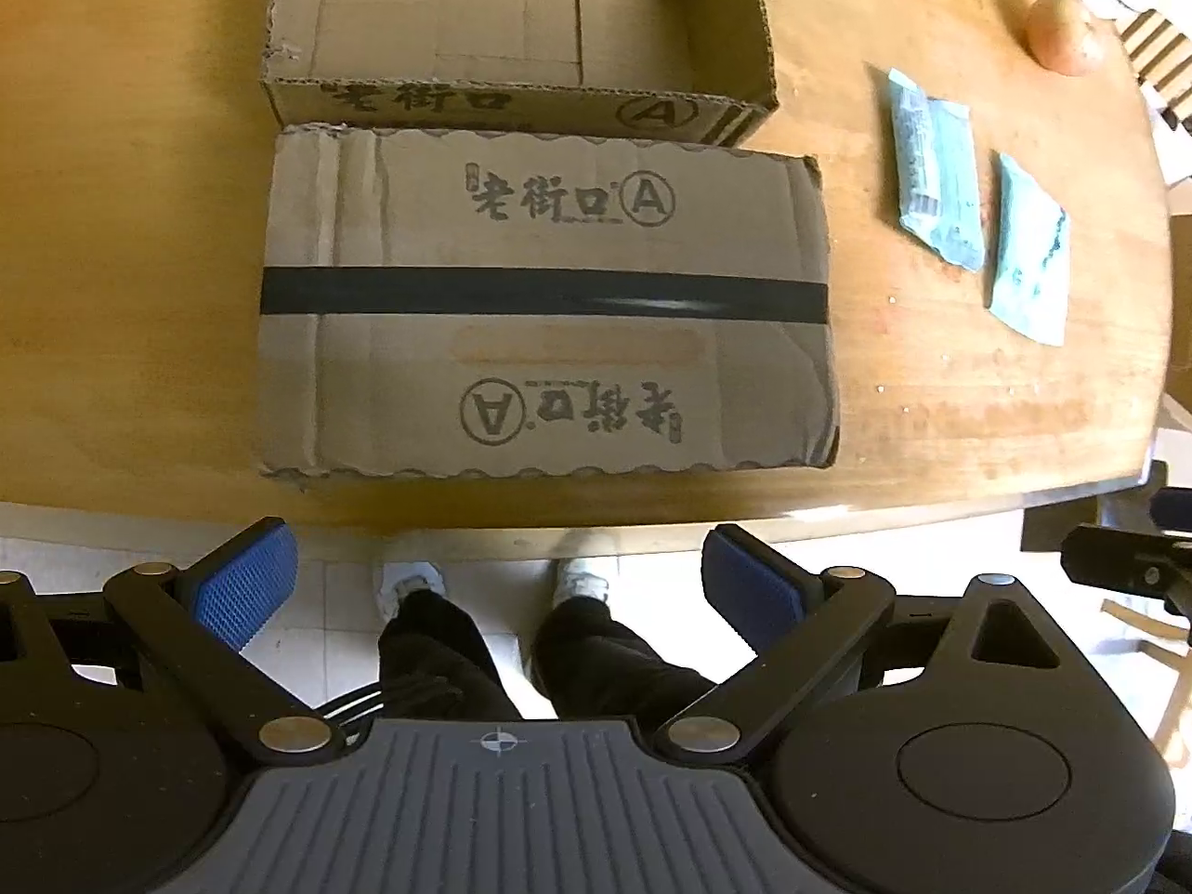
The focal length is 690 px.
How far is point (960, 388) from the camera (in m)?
0.357
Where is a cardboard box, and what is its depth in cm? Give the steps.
Position in the image: (474, 303)
Opposite edges: (547, 473), (552, 136)
Size in the image = √((552 - 547)² + (473 - 136)²) = 337 px
True size ≈ 12.6 cm
Depth = focal length · true size / size in the image = 690 · 12.6 / 337 = 25.8 cm
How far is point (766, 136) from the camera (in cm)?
36.2
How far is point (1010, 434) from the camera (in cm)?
35.8
